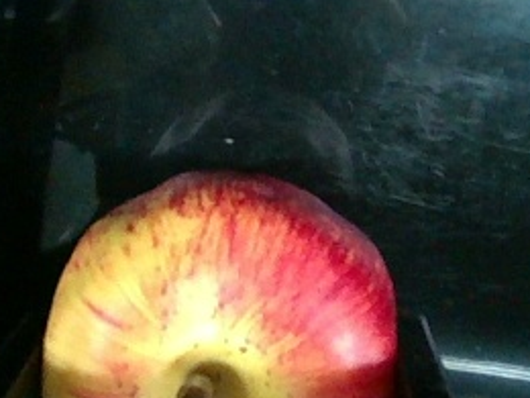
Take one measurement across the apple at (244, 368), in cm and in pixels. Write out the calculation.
True size ~ 6.1 cm
Opposite edges: (43, 368), (394, 368)
Apparent size = 394 - 43 = 351 px
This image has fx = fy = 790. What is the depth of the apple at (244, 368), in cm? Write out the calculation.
Depth = focal length * true size / apparent size = 790 * 6.1 / 351 = 13.7 cm
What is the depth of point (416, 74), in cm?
19.4
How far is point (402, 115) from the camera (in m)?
0.196
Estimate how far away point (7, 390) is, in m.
0.129
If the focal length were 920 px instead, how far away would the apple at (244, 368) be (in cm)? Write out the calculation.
Depth = focal length * true size / apparent size = 920 * 6.1 / 351 = 16.0 cm
